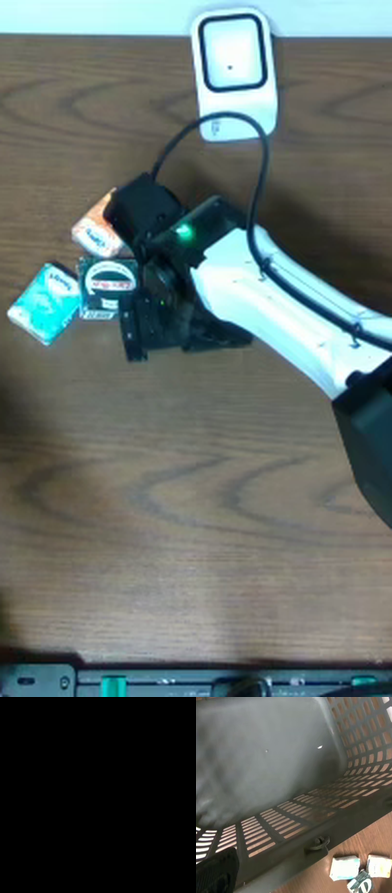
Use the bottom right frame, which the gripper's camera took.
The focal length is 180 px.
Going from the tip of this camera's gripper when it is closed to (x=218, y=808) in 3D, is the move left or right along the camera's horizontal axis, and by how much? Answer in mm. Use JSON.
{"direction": "left", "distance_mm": 158}

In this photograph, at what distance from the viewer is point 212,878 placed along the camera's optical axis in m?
0.085

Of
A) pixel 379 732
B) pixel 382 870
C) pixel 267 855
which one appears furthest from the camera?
pixel 382 870

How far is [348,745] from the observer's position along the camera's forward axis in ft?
1.378

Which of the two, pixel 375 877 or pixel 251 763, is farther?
pixel 375 877

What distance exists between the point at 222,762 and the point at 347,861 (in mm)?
364

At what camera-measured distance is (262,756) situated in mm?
392

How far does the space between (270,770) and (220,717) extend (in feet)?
0.449

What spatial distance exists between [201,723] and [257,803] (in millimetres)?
183

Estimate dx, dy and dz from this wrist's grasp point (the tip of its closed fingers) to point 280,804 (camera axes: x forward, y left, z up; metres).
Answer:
(0.296, 0.041, 0.014)

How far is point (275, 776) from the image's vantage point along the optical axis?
399 mm

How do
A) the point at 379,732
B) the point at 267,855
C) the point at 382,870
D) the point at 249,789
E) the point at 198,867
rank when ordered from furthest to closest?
the point at 382,870 > the point at 249,789 > the point at 379,732 > the point at 267,855 > the point at 198,867

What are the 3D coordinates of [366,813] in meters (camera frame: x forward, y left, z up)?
(0.167, -0.072, -0.019)

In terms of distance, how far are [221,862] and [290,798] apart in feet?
1.041

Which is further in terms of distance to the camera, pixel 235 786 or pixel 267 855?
pixel 235 786

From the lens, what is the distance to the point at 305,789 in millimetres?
417

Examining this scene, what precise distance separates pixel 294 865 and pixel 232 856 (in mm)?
60

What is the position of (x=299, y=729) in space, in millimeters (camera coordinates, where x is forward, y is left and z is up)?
(417, -13, 154)

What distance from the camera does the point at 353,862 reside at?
1.423 ft

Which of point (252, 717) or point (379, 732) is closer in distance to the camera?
point (379, 732)

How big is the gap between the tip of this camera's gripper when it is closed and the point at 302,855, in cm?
5.5

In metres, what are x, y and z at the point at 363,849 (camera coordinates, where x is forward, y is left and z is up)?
(0.483, -0.199, -0.158)

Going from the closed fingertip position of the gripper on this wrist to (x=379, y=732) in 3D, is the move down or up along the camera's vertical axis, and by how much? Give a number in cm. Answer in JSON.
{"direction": "up", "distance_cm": 15.5}

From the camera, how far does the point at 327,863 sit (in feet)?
1.467

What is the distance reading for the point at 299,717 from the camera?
16.47 inches

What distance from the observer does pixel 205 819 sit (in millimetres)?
360

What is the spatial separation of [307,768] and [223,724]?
7.49 inches
